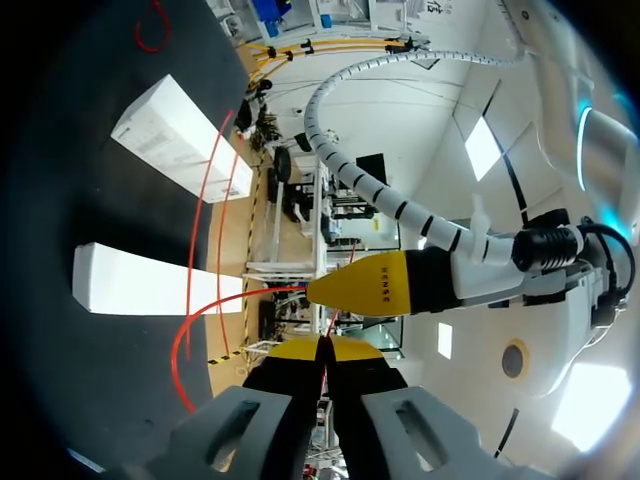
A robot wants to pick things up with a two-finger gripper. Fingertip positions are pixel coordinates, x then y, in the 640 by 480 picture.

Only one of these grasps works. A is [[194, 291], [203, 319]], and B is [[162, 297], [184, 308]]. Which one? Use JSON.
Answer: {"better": "A", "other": "misses"}

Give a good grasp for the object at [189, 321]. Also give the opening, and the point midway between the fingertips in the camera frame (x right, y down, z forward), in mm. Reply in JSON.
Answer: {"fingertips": [[187, 305], [205, 314]], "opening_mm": 36, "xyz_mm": [-156, 80, 213]}

